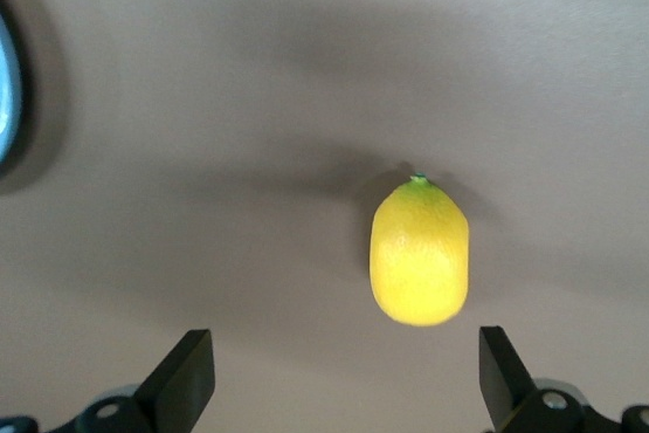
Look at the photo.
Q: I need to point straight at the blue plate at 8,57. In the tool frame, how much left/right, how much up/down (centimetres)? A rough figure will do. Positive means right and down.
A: [-21, -11]
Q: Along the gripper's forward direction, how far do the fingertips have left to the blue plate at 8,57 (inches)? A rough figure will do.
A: 5
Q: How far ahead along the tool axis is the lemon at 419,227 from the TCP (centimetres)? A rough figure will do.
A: 8
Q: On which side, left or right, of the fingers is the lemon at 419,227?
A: right
